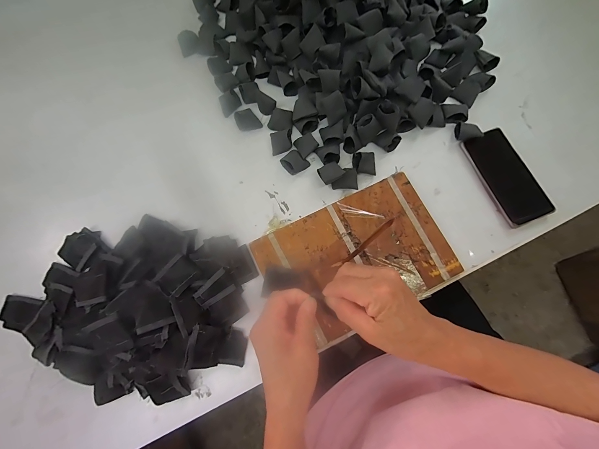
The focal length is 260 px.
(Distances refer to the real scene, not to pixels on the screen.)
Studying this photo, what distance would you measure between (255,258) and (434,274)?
10.56 inches

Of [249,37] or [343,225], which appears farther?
[249,37]

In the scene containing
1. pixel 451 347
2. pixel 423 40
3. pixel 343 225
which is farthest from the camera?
pixel 423 40

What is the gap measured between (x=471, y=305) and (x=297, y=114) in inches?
18.07

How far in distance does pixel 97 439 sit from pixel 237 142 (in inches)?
18.94

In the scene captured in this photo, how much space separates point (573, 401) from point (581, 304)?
3.964 ft

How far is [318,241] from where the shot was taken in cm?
39.7

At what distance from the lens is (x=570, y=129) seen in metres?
0.704

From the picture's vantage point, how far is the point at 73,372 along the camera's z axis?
1.189 ft

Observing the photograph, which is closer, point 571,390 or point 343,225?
point 571,390

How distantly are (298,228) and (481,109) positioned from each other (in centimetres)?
84.7

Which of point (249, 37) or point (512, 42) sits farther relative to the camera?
point (512, 42)

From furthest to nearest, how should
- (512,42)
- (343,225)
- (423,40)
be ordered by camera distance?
1. (512,42)
2. (423,40)
3. (343,225)

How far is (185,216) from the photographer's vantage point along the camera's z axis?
41.8 centimetres

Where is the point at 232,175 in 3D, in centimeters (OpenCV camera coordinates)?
(-11.4, -8.4, 44.4)

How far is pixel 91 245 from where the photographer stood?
1.319 ft

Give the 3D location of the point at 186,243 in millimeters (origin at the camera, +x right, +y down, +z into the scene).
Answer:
(-170, 29, 389)

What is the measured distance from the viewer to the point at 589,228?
111.9 cm

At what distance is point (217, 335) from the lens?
0.360 metres

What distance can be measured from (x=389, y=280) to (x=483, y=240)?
0.925ft

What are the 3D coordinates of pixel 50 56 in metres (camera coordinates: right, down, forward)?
(-0.504, -0.340, 0.526)

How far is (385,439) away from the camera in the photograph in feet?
0.787

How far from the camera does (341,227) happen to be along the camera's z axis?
0.402m
